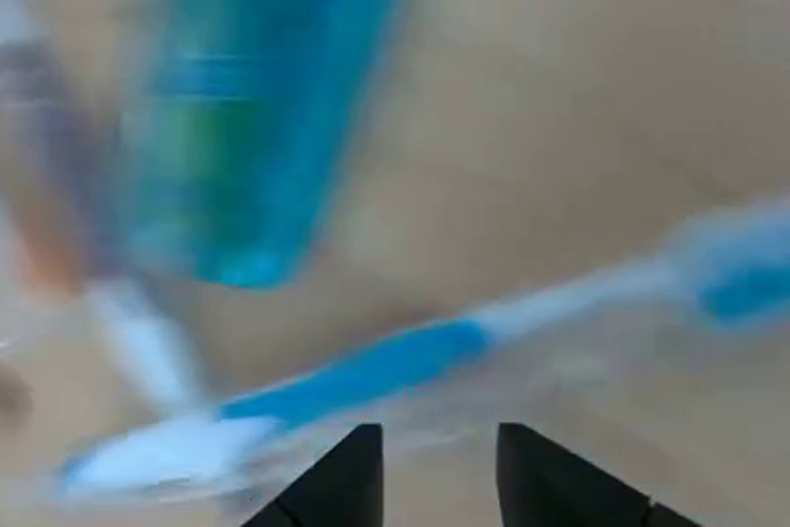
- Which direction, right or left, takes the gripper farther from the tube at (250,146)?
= right
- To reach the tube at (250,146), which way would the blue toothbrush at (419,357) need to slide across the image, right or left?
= left
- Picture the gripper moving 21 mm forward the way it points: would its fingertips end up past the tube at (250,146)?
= No.
